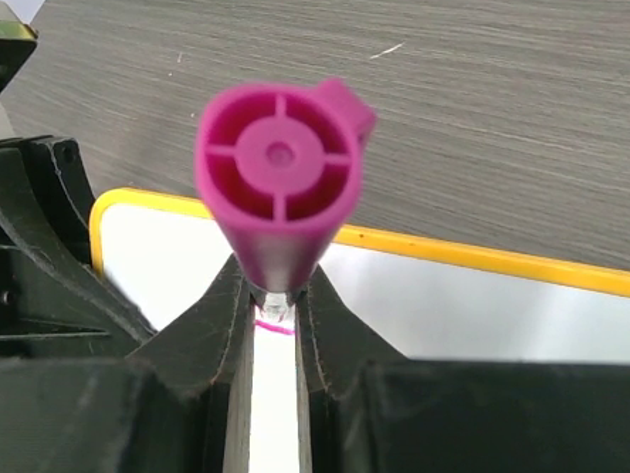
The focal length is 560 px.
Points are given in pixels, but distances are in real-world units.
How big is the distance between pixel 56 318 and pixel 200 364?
0.571 feet

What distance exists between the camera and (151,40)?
485 millimetres

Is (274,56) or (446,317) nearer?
(446,317)

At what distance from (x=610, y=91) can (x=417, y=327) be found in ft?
0.721

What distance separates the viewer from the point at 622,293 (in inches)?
5.90

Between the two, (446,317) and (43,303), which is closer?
(446,317)

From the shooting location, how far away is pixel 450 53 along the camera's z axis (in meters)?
0.362

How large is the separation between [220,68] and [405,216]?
0.205 metres

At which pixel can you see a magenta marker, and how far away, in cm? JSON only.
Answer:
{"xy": [281, 166], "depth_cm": 5.3}

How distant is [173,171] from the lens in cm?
42.0

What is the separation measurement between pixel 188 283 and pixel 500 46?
255 mm

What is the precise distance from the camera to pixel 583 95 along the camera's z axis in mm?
320

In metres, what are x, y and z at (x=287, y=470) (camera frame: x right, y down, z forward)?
(-0.011, 0.092, 0.222)

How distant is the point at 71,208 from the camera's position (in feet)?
0.808

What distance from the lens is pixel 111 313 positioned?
221mm

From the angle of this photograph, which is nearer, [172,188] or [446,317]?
[446,317]

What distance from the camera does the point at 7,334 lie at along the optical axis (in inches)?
8.82

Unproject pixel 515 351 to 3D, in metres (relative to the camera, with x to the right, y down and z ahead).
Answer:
(0.059, 0.034, 0.168)
